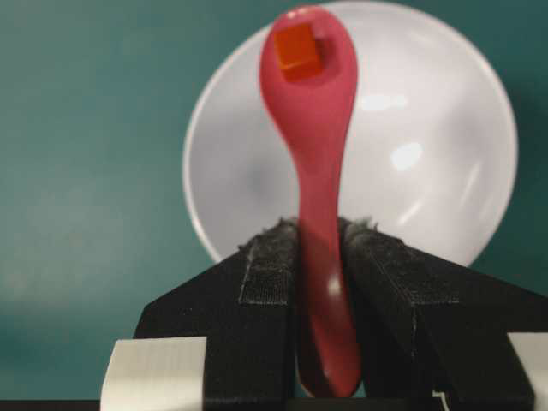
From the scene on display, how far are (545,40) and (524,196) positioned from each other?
91 millimetres

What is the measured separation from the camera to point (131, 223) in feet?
1.129

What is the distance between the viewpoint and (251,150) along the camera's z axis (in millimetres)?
299

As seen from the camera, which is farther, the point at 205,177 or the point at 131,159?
the point at 131,159

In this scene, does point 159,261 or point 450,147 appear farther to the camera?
point 159,261

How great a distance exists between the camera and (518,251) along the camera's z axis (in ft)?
0.947

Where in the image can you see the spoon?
[313, 112]

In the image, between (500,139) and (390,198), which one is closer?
(500,139)

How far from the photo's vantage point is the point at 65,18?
39.3 centimetres

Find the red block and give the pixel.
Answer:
[299, 47]

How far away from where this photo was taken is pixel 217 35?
0.361 meters

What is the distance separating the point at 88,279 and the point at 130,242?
0.113 ft

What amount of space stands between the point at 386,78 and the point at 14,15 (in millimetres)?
282

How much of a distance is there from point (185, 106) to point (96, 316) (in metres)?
0.141

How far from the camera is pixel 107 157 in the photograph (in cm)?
35.9

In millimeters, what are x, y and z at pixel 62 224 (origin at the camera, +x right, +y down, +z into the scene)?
(-133, 7, 355)

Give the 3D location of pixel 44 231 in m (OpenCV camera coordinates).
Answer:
(-0.145, 0.011, 0.357)

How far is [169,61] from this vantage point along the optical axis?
1.197 ft

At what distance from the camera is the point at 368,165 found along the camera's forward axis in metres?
0.306
